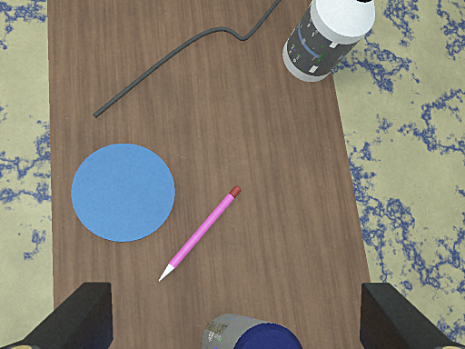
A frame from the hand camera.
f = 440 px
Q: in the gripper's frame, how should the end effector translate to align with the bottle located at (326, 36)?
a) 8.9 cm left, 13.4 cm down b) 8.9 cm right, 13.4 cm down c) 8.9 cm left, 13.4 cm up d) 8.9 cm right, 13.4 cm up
d) 8.9 cm right, 13.4 cm up

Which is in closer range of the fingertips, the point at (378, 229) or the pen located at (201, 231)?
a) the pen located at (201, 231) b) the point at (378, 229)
a) the pen located at (201, 231)

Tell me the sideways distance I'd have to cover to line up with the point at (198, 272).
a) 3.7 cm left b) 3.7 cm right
a) 3.7 cm left

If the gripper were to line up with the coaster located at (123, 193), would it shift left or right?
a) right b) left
b) left

